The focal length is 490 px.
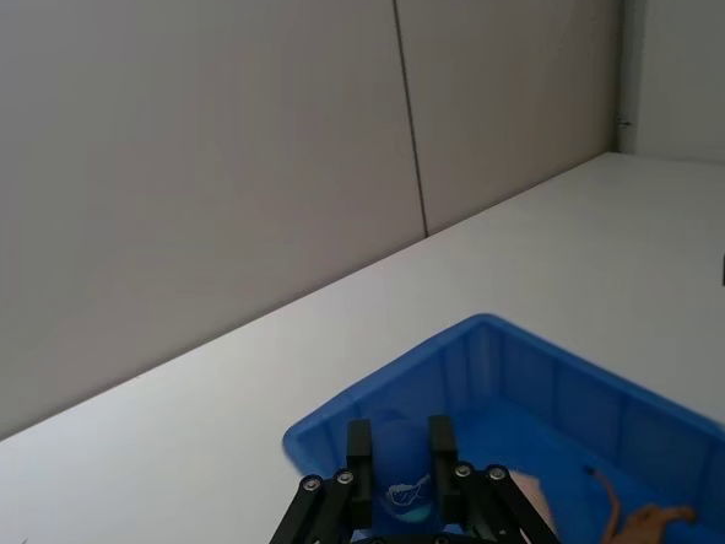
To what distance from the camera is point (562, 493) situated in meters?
0.293

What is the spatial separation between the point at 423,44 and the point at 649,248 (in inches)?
13.87

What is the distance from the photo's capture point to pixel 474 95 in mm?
633

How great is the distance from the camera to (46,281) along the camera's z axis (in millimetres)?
416

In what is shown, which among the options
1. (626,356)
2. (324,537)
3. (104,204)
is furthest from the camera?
(104,204)

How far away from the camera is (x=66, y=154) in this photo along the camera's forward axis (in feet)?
1.312

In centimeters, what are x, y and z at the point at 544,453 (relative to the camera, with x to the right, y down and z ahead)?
(12.2, 12.2, 32.1)

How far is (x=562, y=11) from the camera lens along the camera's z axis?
2.195 ft

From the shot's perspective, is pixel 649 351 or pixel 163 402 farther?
pixel 163 402

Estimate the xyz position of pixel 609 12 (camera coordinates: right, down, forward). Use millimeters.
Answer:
(377, -396, 722)

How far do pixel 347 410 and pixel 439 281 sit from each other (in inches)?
11.04

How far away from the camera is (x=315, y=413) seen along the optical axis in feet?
0.967

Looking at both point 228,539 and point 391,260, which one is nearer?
point 228,539

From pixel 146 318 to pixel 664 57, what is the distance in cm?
78.8

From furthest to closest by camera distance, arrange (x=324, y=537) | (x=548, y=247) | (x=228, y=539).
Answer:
(x=548, y=247), (x=228, y=539), (x=324, y=537)

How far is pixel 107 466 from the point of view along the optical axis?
381 millimetres

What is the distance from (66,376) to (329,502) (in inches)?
16.00

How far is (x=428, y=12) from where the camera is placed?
1.833ft

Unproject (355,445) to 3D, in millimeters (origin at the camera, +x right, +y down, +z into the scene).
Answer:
(-2, 56, 157)

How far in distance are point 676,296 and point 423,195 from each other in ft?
1.027

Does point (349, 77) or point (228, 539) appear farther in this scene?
point (349, 77)

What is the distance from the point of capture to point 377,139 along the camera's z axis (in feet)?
1.874

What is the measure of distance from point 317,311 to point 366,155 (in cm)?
19.1
